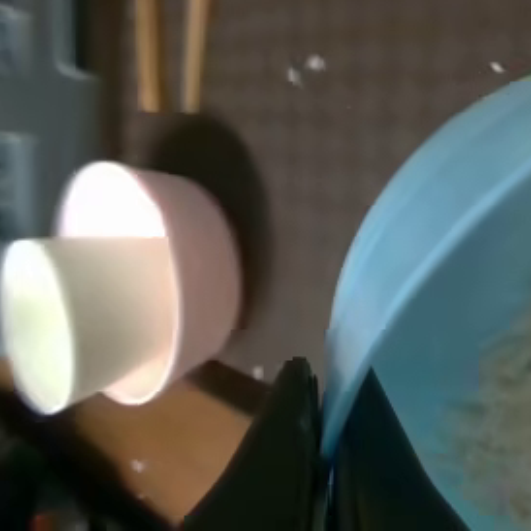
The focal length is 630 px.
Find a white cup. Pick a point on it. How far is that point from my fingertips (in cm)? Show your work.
Where the fingertips would meet: pixel (316, 410), depth ≈ 9.5 cm
White cup: pixel (88, 287), depth ≈ 26.4 cm
Ahead = object depth - fingertip depth = 26.4 - 9.5 = 16.9 cm
Right of the fingertips ≈ -9.6 cm
Down from the fingertips ≈ 1.1 cm
Straight-line distance = √(ahead² + right² + down²) = √(16.9² + (-9.6)² + 1.1²) = 19.5 cm
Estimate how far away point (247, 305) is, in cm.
31.2
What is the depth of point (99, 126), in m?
0.382
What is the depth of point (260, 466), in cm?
6.2
